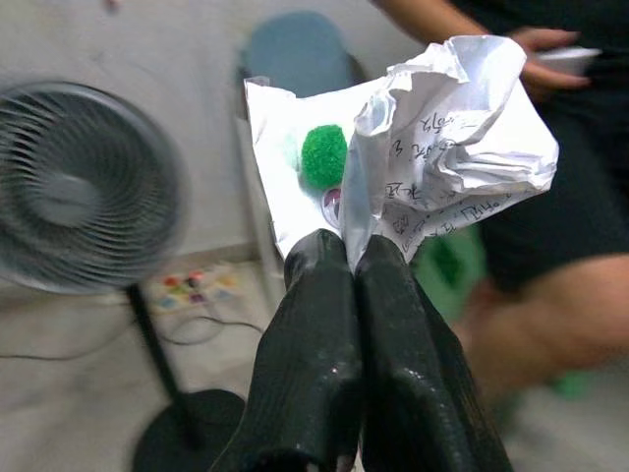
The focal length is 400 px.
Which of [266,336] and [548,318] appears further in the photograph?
[548,318]

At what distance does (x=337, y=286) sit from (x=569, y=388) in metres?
1.03

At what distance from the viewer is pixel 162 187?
0.50 m

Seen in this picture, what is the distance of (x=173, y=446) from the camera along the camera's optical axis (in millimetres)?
846

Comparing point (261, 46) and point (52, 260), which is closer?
point (52, 260)

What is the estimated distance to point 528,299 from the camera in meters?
0.53

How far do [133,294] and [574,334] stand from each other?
0.63 m

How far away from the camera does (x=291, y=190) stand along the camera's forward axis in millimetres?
116

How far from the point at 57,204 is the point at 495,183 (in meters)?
0.51

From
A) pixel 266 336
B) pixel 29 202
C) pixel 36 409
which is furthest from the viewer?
pixel 36 409

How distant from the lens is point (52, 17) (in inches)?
39.29

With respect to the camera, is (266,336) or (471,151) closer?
(266,336)

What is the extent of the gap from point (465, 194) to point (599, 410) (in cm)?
104.8

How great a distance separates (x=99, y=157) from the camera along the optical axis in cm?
46.9

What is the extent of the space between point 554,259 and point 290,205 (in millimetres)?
485

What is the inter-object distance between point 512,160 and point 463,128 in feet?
0.05

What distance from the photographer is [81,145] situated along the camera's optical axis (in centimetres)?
46.0

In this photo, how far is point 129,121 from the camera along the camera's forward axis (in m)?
0.46

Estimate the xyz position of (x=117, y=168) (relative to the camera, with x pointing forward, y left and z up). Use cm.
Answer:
(47.8, 23.4, 7.6)

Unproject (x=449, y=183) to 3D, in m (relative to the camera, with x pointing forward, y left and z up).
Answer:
(0.106, -0.036, 0.013)

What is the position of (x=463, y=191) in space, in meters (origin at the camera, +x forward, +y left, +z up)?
(0.105, -0.040, 0.011)

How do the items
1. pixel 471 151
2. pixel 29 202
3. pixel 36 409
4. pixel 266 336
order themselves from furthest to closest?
pixel 36 409
pixel 29 202
pixel 471 151
pixel 266 336

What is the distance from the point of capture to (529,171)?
4.15 inches
